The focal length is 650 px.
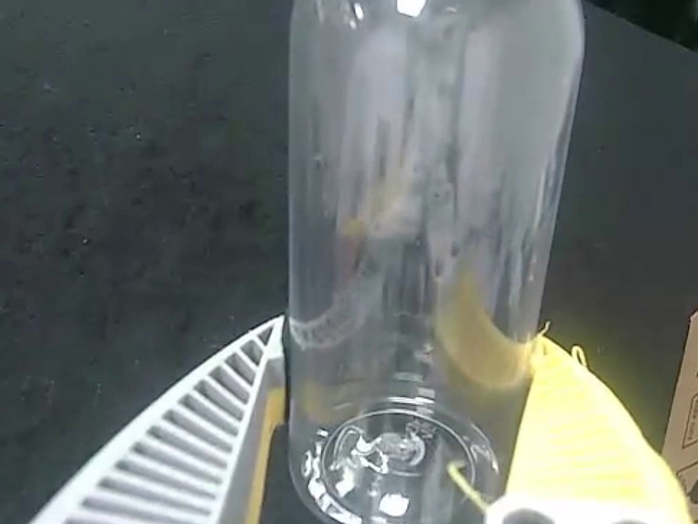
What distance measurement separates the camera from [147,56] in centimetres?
32.0

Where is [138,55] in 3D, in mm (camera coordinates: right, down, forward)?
(-102, -101, 320)

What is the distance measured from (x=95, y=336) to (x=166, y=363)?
2.8cm

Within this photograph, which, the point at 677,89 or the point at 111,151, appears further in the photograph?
the point at 677,89

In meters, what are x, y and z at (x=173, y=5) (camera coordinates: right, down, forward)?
(-0.092, -0.135, 0.343)

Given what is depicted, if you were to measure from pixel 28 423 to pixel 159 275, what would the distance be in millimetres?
68

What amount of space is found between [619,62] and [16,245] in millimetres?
333

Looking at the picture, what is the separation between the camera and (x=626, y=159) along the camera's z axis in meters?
0.338

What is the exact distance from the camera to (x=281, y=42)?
342mm

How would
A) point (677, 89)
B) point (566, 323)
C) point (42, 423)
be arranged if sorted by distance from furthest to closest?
point (677, 89), point (566, 323), point (42, 423)

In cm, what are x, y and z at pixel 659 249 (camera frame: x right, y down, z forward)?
(14.8, -0.6, 30.9)

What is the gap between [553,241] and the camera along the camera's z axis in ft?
0.988

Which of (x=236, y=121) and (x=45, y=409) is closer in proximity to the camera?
(x=45, y=409)

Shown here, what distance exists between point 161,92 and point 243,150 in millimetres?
50

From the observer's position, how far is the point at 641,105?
364 millimetres

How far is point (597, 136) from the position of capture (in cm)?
34.4

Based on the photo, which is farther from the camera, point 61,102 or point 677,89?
point 677,89

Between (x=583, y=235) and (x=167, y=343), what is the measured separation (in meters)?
0.192

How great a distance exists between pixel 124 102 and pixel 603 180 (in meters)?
0.236

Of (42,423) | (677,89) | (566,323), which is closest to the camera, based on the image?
(42,423)

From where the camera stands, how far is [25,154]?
0.916 feet

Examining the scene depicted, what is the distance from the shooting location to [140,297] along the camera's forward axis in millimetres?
254

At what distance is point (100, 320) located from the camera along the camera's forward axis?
0.809 feet
